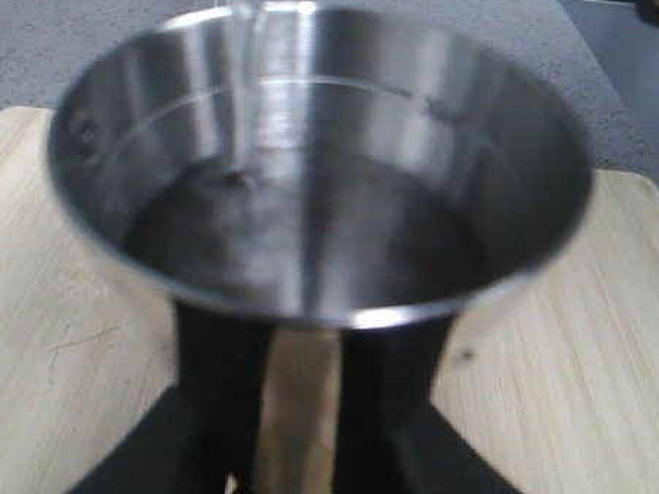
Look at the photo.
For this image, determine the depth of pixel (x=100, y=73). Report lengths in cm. 6.8 cm
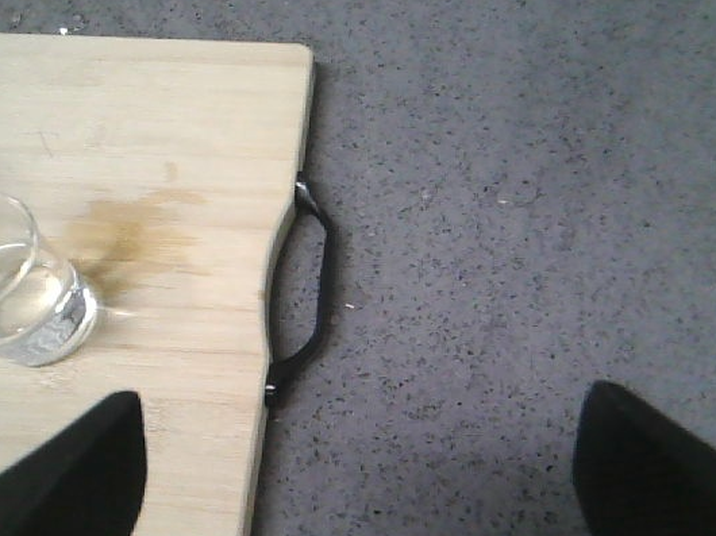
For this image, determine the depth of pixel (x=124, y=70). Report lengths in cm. 34.9 cm
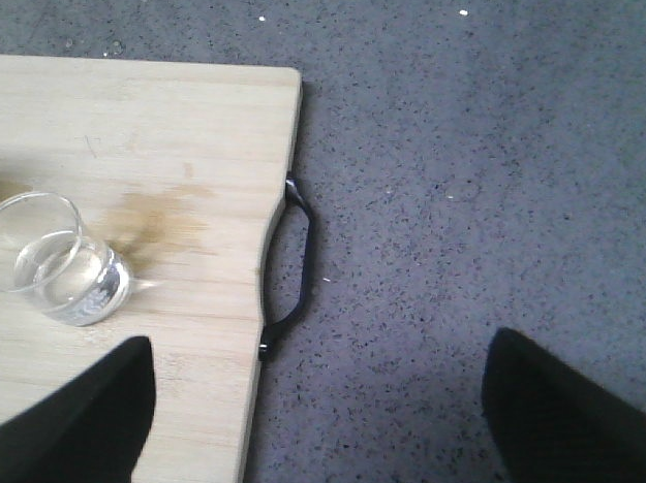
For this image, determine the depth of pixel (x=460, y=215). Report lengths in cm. 30.5 cm
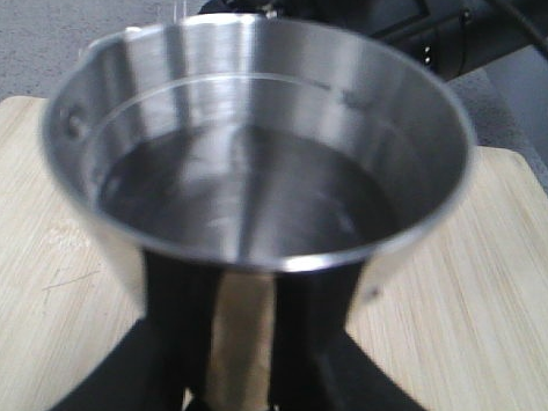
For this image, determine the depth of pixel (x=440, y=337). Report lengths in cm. 20.7 cm
